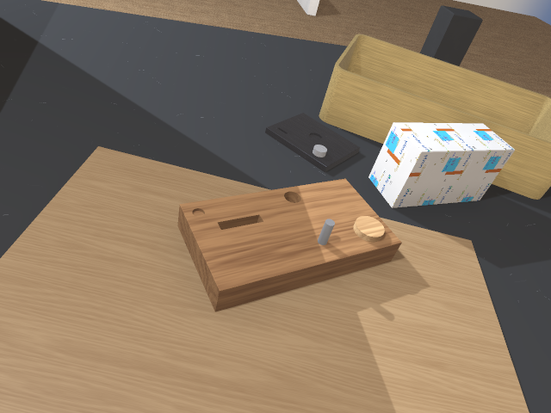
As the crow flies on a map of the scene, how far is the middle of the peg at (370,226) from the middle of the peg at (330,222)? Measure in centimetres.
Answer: 6
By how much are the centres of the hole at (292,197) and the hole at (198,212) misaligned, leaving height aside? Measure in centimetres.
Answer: 11
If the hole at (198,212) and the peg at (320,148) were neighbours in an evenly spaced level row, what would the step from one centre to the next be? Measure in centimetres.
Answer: 24
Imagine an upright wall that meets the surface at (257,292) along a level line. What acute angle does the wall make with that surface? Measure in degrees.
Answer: 0
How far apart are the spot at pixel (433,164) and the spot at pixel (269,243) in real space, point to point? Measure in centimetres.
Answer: 24
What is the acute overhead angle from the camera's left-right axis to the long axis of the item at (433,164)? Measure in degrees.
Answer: 19
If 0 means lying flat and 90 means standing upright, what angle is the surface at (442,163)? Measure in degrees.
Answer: 90
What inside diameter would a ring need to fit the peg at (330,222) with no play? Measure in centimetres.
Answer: 1
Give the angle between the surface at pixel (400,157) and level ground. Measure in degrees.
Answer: 90
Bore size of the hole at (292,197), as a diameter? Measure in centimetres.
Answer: 2
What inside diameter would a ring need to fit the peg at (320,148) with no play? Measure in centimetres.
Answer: 2
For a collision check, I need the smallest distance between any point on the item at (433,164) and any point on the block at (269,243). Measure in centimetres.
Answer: 7
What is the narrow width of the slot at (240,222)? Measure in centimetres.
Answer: 1
